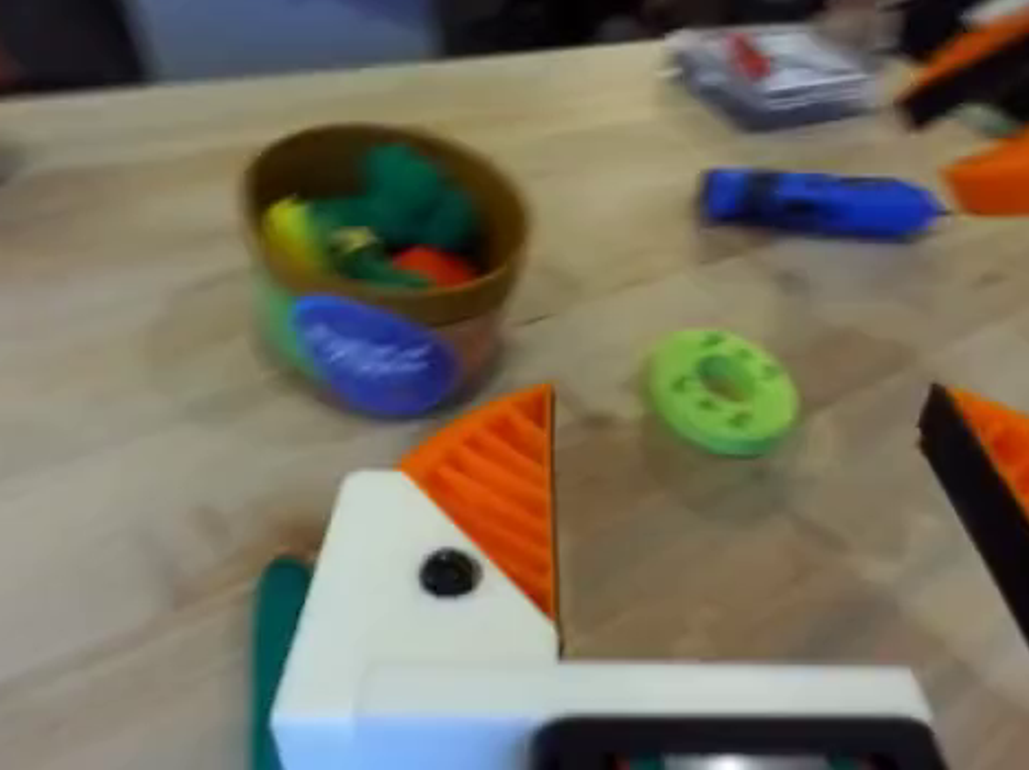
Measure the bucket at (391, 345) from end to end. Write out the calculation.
Actual span: about 15.4 cm
Edges: (360, 411), (395, 128)
Apparent span = sqrt((395 - 360)^2 + (411 - 128)^2) = 285 px
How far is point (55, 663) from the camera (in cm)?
30.0
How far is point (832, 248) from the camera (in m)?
0.638
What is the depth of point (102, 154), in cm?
51.2
